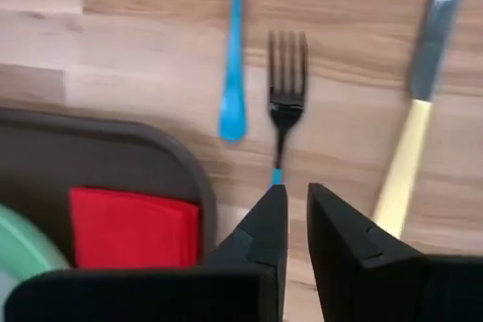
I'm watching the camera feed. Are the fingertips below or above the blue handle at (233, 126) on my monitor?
The fingertips appear below the blue handle at (233, 126) in the photo.
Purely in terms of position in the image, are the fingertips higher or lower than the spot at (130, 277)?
In the image, the fingertips appear higher than the spot at (130, 277).
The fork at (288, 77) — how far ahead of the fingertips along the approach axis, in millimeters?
124 mm along the approach axis.
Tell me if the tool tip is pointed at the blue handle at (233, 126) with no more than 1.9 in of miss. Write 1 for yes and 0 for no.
1
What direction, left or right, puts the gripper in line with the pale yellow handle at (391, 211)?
Right, judging by the image.
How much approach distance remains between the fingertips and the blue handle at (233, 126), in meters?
Approx. 0.124 m.
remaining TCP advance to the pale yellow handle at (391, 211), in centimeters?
Approximately 8.6 cm.
